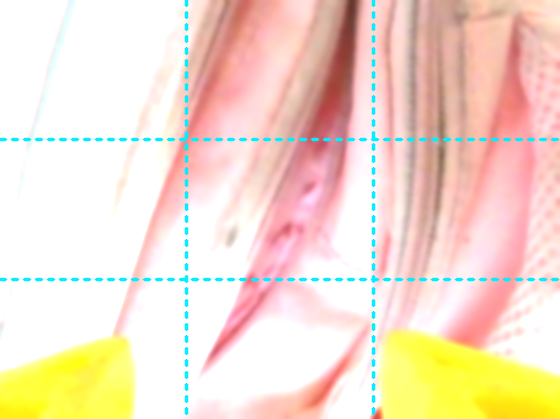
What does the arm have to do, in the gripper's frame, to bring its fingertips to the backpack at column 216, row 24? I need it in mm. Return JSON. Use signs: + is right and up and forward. {"right_mm": -9, "up_mm": 40, "forward_mm": 71}
